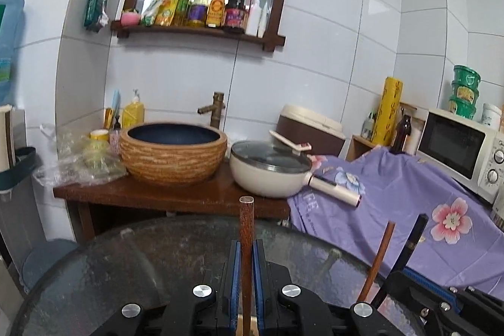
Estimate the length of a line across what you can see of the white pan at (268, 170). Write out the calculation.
Physical size ≈ 36.3 cm
Edges: (229, 161), (340, 185)
Size in the image = sqrt((340 - 229)^2 + (185 - 161)^2) = 114 px
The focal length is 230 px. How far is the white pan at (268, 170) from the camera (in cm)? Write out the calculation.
Depth = focal length * physical size / size in the image = 230 * 36.3 / 114 = 73.2 cm
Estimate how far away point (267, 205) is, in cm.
71.9
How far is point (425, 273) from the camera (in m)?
0.502
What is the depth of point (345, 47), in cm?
94.3
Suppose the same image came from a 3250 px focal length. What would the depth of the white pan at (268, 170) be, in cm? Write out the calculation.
Depth = focal length * physical size / size in the image = 3250 * 36.3 / 114 = 1034.9 cm
